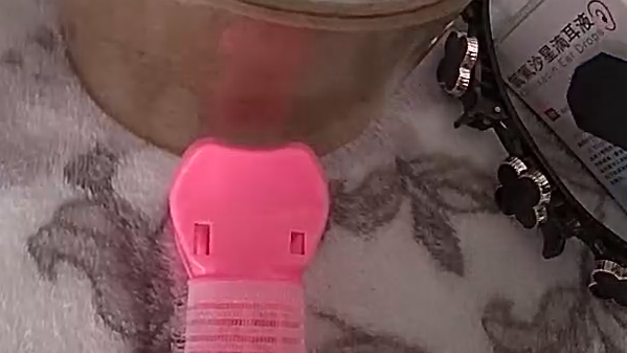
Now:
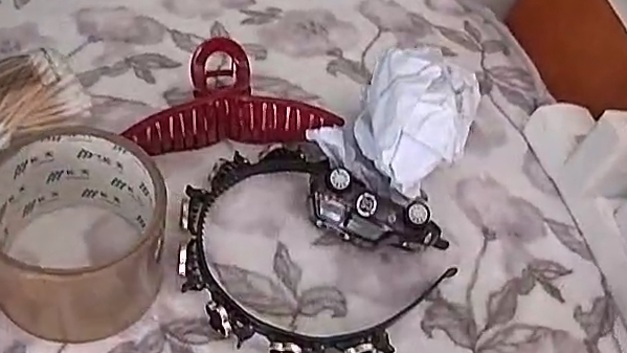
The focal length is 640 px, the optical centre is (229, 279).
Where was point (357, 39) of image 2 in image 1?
out of view
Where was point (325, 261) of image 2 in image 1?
out of view
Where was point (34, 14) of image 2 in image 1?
out of view
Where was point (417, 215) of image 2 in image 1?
out of view
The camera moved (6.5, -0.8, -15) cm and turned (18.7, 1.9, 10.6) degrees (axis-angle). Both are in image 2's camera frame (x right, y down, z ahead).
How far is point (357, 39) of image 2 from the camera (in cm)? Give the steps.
Same point in image 1: out of view, so can't triangulate
Estimated depth ≈ 44.2 cm
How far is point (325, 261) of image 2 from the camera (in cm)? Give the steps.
Same point in image 1: out of view, so can't triangulate
Estimated depth ≈ 32.8 cm
